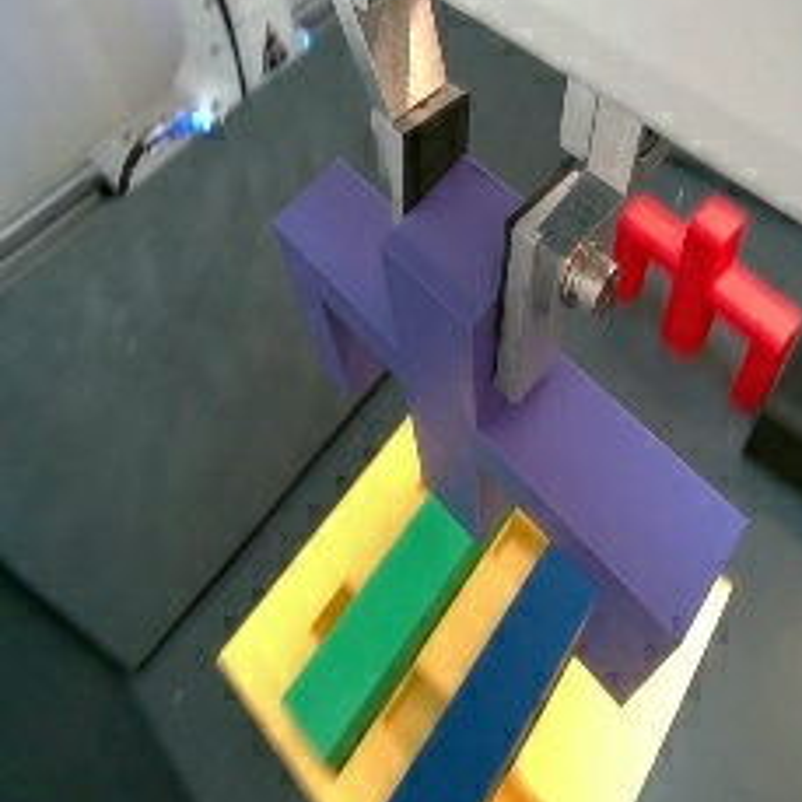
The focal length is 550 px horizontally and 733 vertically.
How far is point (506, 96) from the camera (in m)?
0.56
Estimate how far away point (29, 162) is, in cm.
74.4
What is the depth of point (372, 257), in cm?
18.6
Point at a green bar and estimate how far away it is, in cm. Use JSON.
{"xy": [379, 639], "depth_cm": 31.8}
